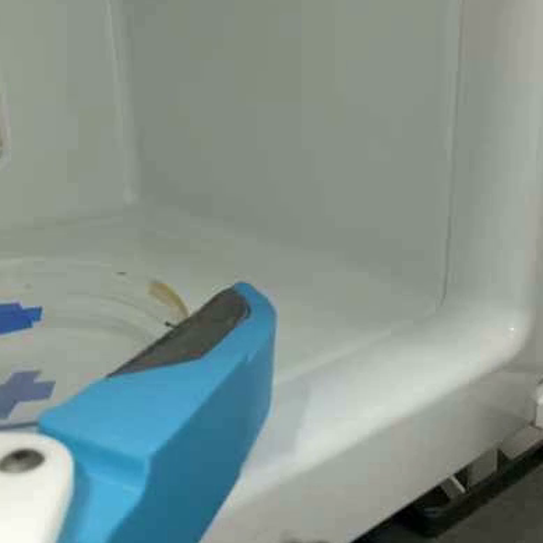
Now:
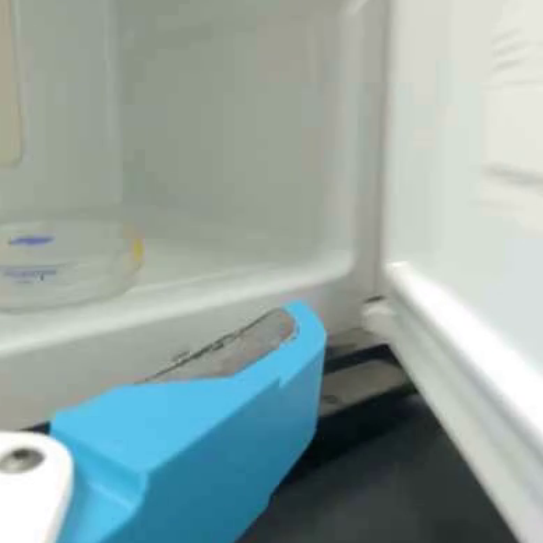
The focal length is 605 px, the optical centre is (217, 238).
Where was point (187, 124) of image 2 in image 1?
[224, 104]
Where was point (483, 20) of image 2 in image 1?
out of view
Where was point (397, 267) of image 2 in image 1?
out of view
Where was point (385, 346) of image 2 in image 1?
out of view
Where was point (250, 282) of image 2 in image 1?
[374, 382]
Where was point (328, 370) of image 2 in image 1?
[490, 501]
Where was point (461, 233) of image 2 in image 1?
out of view
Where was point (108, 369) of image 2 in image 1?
out of view
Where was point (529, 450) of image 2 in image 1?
out of view
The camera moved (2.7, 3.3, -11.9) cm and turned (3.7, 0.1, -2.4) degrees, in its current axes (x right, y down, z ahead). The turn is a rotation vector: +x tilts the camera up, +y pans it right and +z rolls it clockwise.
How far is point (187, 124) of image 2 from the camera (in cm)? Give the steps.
Match in image 1: (224, 104)
Lens distortion: small
Without the rotation = (224, 104) rotated by (-3.7, -0.1, 2.4) degrees = (228, 145)
Parallax in x = 228 - 187 = 41 px
Pixels from centre = 228 - 217 = 11 px
Depth = (focal length * move right - pixels from centre * move ahead) / parallax = (605 * 2.7 - 11 * (-11.9)) / 41 = (1633.5 - (-130.9)) / 41 = 1764.4 / 41 = 43.0 cm
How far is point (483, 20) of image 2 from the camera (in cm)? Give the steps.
Match in image 1: out of view, so can't triangulate
Depth by eye ~ 18.7 cm
